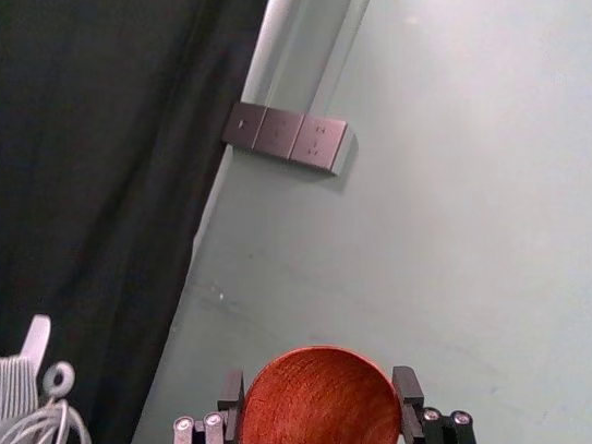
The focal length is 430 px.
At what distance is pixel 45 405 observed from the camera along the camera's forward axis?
0.239 metres

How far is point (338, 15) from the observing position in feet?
2.677

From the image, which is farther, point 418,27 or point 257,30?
point 257,30

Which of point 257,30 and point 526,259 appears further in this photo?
point 257,30

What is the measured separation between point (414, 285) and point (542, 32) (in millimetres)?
421

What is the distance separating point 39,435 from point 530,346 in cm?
58.5

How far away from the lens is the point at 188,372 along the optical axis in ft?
2.824

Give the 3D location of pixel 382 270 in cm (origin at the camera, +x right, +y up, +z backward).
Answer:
(14.0, -7.8, -70.2)

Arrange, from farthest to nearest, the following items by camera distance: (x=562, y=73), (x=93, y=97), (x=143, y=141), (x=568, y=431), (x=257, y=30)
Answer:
(x=257, y=30) > (x=143, y=141) > (x=93, y=97) > (x=562, y=73) > (x=568, y=431)

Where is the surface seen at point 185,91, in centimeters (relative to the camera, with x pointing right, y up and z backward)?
(-21.3, 25.3, -82.5)

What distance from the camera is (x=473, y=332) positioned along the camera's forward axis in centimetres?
62.2

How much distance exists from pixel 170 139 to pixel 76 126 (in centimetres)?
16.8

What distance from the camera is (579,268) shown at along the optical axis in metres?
0.572

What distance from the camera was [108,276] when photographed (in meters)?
0.828

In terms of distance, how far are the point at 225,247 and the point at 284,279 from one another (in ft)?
0.507

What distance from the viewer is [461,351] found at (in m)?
0.626

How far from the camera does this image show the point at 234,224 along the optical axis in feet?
2.840

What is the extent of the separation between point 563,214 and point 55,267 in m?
0.831

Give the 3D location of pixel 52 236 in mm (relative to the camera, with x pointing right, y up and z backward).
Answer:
(-434, -25, -753)

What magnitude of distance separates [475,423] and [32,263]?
0.764m

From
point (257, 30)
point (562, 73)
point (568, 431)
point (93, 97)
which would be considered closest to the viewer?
point (568, 431)

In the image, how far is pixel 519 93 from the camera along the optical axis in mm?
641

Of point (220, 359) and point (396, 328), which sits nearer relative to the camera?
point (396, 328)
